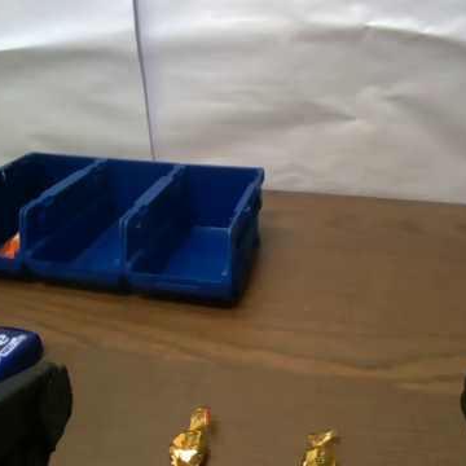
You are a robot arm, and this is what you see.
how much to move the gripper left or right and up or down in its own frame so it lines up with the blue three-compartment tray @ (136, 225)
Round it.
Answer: 12 cm to the left, 10 cm down.
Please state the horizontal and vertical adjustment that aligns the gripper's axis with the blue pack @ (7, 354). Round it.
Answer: 19 cm to the left, 14 cm down.
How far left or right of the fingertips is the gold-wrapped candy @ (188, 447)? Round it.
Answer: 5 cm to the left.
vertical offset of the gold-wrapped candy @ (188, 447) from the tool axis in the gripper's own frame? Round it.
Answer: 16 cm down.
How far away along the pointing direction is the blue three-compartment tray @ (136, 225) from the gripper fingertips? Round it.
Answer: 26 cm.
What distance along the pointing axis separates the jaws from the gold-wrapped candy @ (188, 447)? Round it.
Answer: 9 cm.
